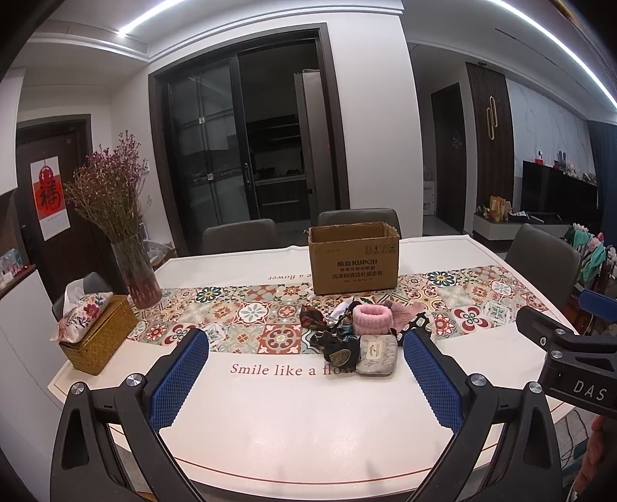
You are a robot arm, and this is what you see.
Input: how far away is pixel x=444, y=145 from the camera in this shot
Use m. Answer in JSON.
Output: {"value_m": 2.85}
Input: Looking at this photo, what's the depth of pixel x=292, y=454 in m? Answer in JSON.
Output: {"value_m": 0.26}
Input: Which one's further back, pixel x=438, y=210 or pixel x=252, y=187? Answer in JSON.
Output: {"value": "pixel x=438, y=210"}
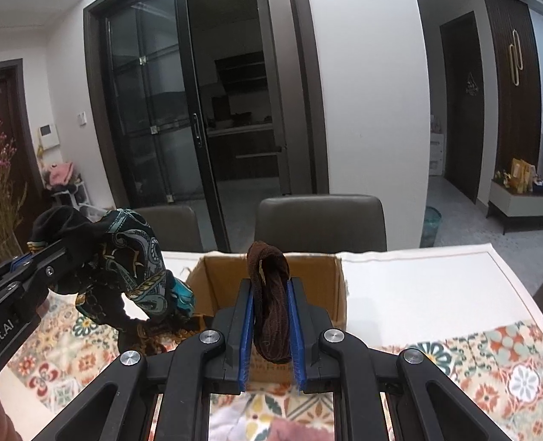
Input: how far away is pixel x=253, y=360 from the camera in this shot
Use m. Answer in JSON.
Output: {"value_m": 0.33}
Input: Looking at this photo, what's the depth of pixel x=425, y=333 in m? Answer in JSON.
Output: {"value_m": 0.39}
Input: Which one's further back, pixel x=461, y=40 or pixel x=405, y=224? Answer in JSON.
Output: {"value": "pixel x=461, y=40"}
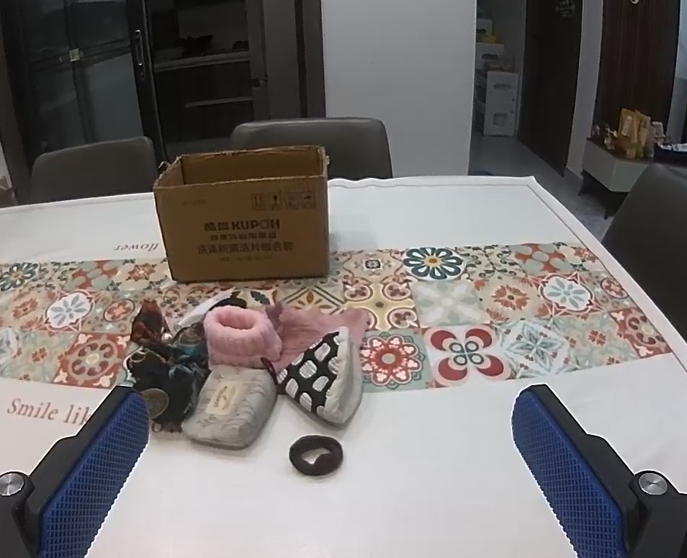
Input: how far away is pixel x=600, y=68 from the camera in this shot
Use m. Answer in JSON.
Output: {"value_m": 2.20}
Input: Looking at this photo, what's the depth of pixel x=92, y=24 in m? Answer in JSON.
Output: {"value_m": 1.45}
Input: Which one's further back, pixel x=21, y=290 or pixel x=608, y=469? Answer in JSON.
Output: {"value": "pixel x=21, y=290"}
